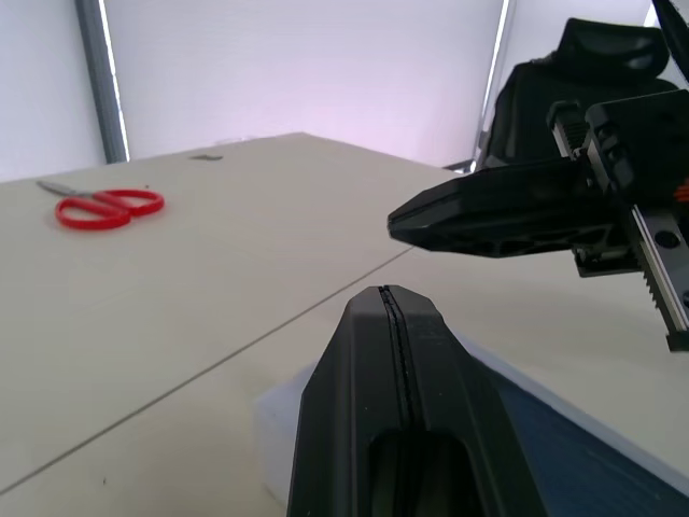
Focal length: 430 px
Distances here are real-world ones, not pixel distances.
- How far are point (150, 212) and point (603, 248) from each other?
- That's roughly 391 millimeters.
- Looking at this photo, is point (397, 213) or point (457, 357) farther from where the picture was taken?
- I think point (397, 213).
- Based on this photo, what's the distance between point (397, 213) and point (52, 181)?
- Somewhere around 490 millimeters.
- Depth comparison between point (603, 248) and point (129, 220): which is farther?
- Looks like point (129, 220).
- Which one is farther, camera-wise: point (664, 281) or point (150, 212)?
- Point (150, 212), by depth.
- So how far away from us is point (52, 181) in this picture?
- Somewhere near 488 millimeters.
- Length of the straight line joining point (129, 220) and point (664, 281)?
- ~408 millimeters
